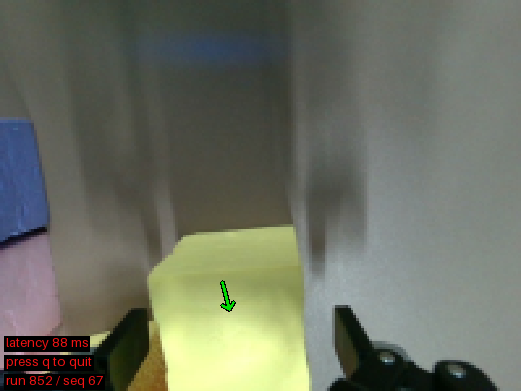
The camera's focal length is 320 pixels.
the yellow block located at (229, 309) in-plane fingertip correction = left 2 mm; up 22 mm
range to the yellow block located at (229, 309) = 120 mm
